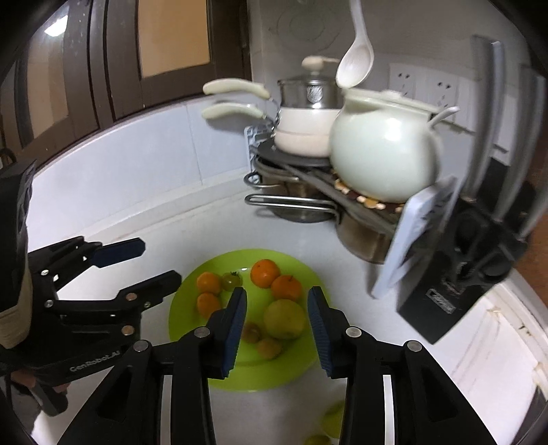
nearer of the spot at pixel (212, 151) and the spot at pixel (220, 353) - the spot at pixel (220, 353)
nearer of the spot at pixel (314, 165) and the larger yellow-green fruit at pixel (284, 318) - the larger yellow-green fruit at pixel (284, 318)
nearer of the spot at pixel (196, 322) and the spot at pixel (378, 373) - the spot at pixel (378, 373)
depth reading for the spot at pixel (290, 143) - 34 cm
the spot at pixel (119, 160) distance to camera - 34 cm
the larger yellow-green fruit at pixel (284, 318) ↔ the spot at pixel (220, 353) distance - 16 cm
